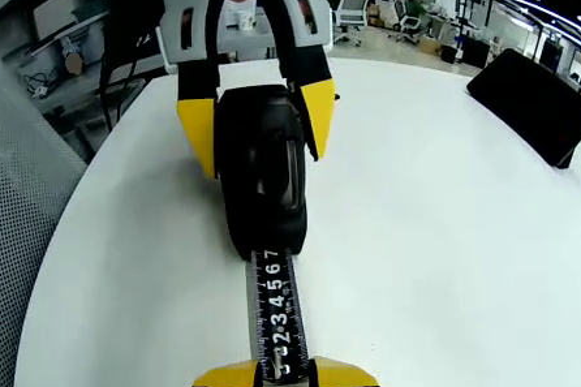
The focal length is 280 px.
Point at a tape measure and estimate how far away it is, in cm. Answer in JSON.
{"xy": [280, 331], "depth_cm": 12.7}
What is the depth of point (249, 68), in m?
0.41
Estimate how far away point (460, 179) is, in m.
0.22
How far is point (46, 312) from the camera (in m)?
0.14
